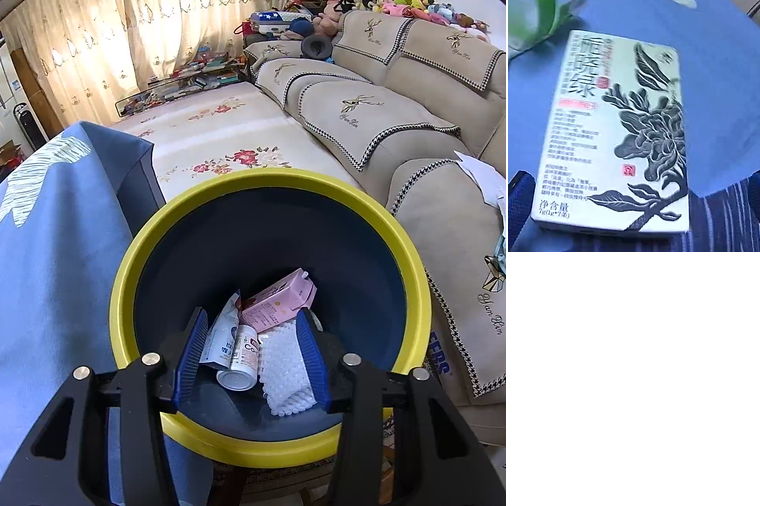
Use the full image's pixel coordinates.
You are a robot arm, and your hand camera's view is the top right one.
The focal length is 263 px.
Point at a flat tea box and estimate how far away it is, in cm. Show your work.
Pixel: (618, 134)
Edge pixels: (547, 125), (685, 145)
Size in pixels = √((685 - 547)² + (145 - 125)²) = 139 px
True size ≈ 6.9 cm
Depth = focal length × true size / size in pixels = 263 × 6.9 / 139 = 13.1 cm
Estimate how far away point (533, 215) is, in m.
0.10
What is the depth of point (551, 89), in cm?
16.6
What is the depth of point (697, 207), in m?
0.14
